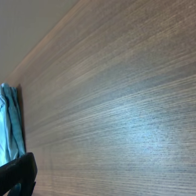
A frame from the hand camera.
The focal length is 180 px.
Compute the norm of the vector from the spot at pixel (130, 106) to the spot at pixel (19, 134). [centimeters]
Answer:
38.8
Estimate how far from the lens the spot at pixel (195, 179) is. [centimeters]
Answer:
16.3
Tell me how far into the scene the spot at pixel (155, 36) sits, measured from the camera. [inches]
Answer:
8.7
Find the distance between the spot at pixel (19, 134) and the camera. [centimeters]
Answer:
51.8
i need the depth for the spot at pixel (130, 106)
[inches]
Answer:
9.4
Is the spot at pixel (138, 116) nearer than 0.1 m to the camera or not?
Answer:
no
